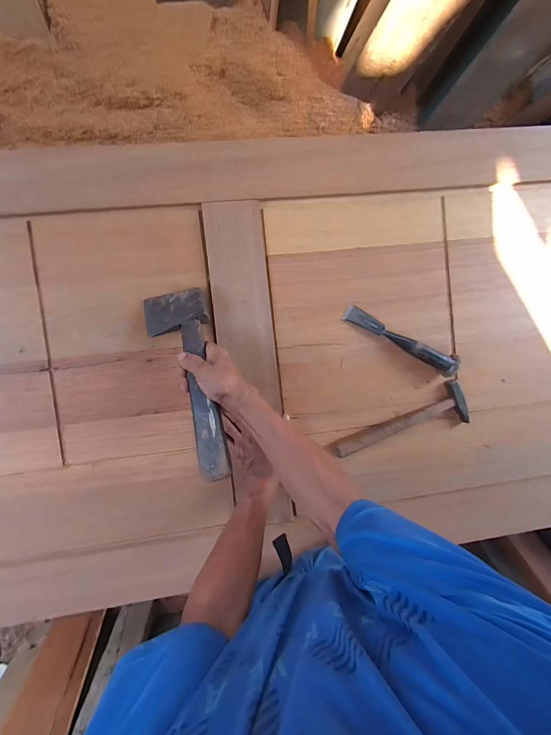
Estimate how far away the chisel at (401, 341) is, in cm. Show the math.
Opposite edges: (344, 313), (457, 370)
Real span across the view ≈ 24.7 cm
Span in the image = √((457 - 344)² + (370 - 313)²) = 127 px
Focal length ≈ 330 px
Depth = focal length · real span / span in the image = 330 · 24.7 / 127 = 64.2 cm
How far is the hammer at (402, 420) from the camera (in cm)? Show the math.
Opposite edges: (326, 446), (467, 407)
Real span across the view ≈ 28.9 cm
Span in the image = √((467 - 326)² + (446 - 407)²) = 146 px
Depth = focal length · real span / span in the image = 330 · 28.9 / 146 = 65.3 cm
